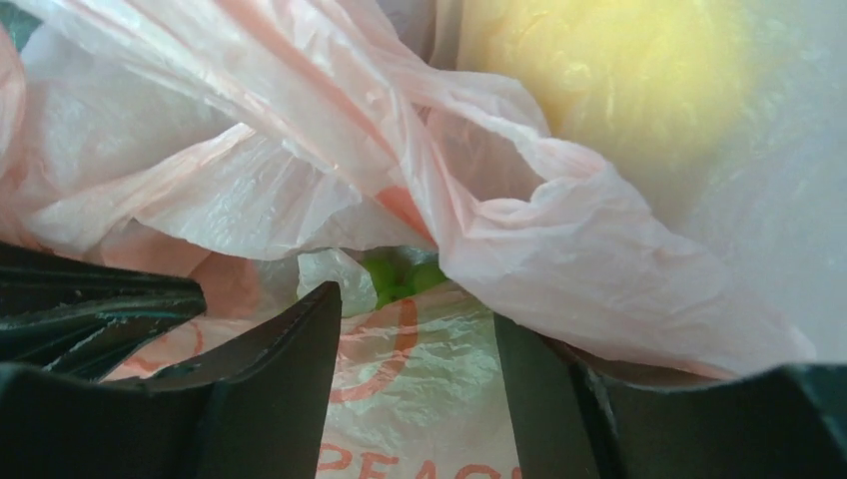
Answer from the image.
From the wrist camera view, how far is the plastic bag at pixel (x=351, y=174) from the fingertips?
Answer:
That's about 2.1 inches.
